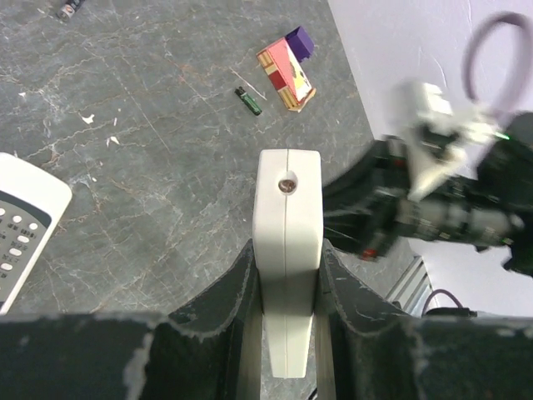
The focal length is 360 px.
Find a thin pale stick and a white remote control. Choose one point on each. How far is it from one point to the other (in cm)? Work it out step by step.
Thin pale stick: pixel (250, 83), depth: about 48.2 cm
White remote control: pixel (288, 217), depth: about 10.1 cm
Offset across the image: about 17.1 cm
Depth offset = 48.2 - 10.1 = 38.1 cm
Total distance = sqrt(offset across the image^2 + depth offset^2) = sqrt(17.1^2 + 38.1^2) = 41.8 cm
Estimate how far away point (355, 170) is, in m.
0.298
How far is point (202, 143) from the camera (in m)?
0.389
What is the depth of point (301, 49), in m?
0.567
